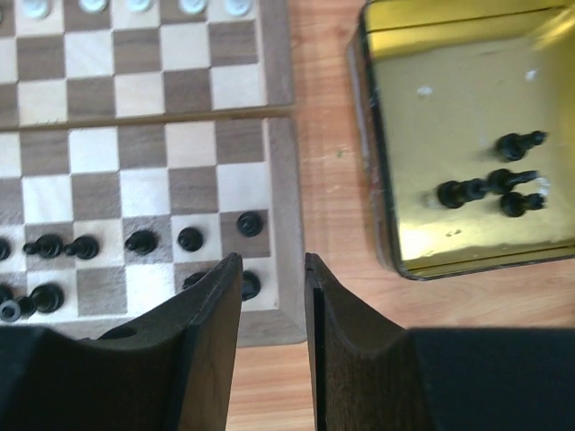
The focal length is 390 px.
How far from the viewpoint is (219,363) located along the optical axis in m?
0.100

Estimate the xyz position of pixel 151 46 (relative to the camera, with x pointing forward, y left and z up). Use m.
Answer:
(0.244, 0.087, 0.108)

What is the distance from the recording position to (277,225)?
24.3 cm

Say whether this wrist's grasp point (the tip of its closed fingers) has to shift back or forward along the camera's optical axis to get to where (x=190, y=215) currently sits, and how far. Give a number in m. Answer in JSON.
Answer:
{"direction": "forward", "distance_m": 0.093}

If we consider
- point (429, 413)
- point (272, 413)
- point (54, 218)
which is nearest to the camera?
point (429, 413)

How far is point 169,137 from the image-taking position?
0.243m

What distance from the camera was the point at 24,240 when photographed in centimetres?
24.0

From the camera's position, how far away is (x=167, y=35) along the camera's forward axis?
9.63 inches

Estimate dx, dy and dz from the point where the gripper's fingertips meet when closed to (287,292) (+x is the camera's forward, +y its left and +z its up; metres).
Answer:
(0.094, -0.006, -0.030)

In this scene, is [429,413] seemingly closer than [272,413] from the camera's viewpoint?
Yes

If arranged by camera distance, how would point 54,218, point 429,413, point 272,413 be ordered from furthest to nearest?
point 272,413, point 54,218, point 429,413

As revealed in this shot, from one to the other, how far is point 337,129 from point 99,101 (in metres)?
0.157

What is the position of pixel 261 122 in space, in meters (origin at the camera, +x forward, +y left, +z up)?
(0.245, 0.016, 0.059)

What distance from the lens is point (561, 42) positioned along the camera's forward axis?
0.272 m

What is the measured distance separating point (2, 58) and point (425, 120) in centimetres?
28.1

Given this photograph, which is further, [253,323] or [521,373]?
[253,323]

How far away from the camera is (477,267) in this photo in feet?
0.791

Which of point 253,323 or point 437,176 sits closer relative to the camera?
point 253,323

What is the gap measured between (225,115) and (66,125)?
3.97 inches

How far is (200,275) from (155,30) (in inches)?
6.24

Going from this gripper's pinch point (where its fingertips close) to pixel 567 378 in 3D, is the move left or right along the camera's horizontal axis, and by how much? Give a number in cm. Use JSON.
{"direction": "right", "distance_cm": 2.8}

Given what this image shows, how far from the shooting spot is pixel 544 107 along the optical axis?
0.271 m

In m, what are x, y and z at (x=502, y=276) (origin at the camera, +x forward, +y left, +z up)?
(0.270, -0.151, -0.043)

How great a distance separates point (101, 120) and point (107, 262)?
3.52 inches

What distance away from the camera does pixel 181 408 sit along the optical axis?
0.066 meters

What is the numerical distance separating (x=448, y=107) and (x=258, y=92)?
13.5 centimetres

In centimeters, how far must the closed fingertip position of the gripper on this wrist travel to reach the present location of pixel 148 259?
12.3
